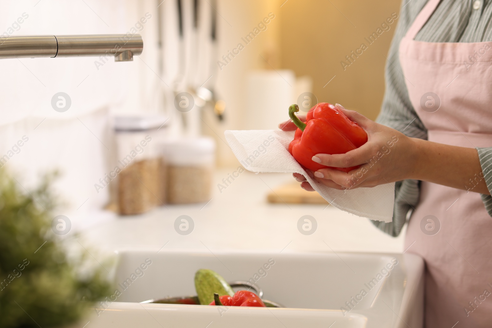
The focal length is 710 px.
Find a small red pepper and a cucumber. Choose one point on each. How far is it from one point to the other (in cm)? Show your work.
Small red pepper: pixel (324, 136), depth ≈ 71.6 cm
Cucumber: pixel (210, 286), depth ≈ 78.1 cm
Offset across the image ≈ 20.1 cm
Depth offset = 78.1 - 71.6 = 6.5 cm
Distance = √(offset across the image² + depth offset²) = √(20.1² + 6.5²) = 21.1 cm
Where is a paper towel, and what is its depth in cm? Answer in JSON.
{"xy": [282, 160], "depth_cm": 72.1}
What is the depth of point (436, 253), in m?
0.83
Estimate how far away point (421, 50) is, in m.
0.85
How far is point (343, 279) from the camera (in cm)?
82.6
